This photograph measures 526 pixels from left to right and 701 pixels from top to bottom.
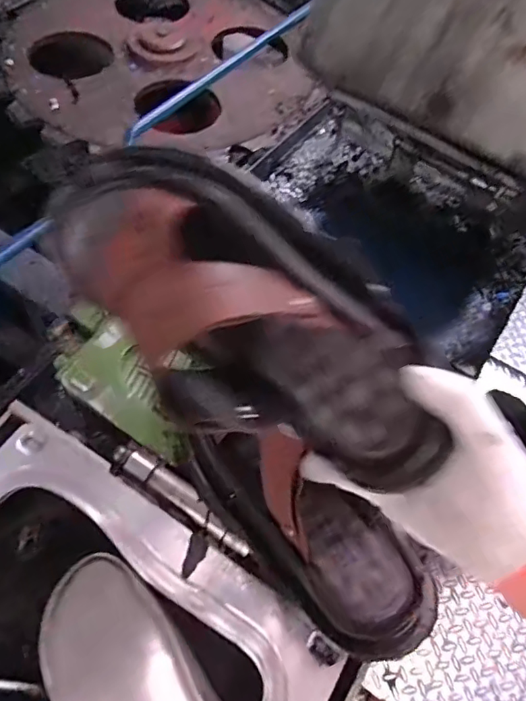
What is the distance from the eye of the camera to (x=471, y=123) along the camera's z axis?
1.924 feet

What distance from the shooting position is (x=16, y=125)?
936mm

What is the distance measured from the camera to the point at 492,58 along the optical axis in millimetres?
540

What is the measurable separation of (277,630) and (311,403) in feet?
0.707

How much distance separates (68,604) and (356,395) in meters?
0.285

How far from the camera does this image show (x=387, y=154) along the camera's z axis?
787 millimetres

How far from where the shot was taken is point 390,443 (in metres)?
0.301

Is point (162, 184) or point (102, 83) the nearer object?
point (162, 184)

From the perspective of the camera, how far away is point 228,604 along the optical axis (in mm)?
424

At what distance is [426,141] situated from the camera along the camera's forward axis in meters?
0.688

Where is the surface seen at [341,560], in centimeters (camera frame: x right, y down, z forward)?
(6.3, 16.9, 41.5)

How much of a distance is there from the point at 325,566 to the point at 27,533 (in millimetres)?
352

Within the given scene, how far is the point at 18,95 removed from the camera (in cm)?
96.1

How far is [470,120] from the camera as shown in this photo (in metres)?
0.585

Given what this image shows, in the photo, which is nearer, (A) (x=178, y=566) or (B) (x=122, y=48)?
(A) (x=178, y=566)

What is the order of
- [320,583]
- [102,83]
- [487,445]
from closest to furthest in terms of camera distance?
[487,445], [320,583], [102,83]

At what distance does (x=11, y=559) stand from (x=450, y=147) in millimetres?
715

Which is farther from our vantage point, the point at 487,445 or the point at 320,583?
the point at 320,583

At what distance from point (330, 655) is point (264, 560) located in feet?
0.297

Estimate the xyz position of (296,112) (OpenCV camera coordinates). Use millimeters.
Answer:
(66, -468, 1020)

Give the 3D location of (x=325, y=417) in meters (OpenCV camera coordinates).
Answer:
(0.039, 0.042, 0.322)

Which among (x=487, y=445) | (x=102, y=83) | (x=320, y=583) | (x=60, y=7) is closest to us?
(x=487, y=445)

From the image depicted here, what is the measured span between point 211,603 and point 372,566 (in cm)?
13.4
